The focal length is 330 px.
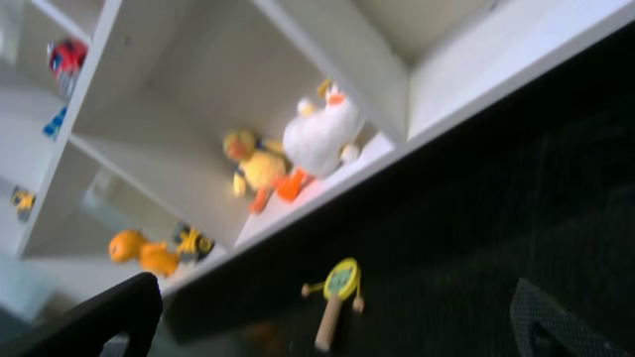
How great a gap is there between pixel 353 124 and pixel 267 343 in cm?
30.1

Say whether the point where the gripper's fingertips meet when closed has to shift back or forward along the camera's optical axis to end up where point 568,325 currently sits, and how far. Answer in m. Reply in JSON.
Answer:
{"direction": "back", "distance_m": 0.034}

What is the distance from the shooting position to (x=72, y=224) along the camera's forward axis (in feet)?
2.56

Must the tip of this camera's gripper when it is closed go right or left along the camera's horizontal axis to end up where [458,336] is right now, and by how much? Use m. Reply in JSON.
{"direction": "right", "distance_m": 0.104}

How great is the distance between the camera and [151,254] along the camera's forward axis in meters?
0.67

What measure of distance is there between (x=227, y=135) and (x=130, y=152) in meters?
0.16

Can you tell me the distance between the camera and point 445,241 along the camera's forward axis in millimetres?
308

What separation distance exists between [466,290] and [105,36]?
0.39 meters

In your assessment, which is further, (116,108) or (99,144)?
(116,108)

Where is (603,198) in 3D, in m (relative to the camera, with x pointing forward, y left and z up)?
(0.224, -0.200, -0.012)

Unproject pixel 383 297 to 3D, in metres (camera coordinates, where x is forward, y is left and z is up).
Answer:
(0.320, -0.067, -0.114)

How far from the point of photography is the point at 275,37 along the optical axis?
440 mm

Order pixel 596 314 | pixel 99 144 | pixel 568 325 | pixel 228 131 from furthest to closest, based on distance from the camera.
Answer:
pixel 228 131, pixel 99 144, pixel 596 314, pixel 568 325

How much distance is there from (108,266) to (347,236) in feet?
2.36

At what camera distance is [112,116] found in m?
0.45

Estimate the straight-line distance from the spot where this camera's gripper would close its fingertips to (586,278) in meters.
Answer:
0.20

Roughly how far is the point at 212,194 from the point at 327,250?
20.0 centimetres

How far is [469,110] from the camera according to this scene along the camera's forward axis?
266mm

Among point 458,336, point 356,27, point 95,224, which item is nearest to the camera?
point 458,336

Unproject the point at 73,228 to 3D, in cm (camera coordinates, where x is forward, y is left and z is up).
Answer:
(78.6, 59.0, -11.5)

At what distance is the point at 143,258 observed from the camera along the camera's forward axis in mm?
669

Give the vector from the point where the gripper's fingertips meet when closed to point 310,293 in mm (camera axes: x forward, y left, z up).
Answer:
(326, 8, -115)

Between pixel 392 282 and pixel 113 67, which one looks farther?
pixel 113 67

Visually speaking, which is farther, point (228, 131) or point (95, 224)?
point (95, 224)

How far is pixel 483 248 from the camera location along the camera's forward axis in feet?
0.89

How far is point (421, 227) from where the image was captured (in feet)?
1.13

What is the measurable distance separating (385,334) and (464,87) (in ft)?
0.76
